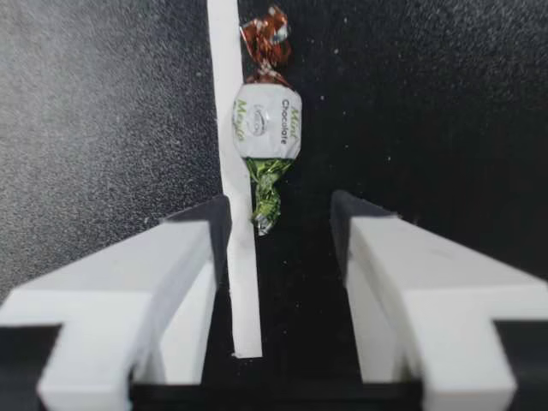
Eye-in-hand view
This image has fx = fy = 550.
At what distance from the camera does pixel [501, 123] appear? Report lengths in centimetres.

16.4

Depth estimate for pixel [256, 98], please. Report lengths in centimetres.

14.6

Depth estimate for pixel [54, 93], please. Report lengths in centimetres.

16.5

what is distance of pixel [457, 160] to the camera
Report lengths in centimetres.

16.5

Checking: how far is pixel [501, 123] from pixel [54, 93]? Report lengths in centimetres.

13.5

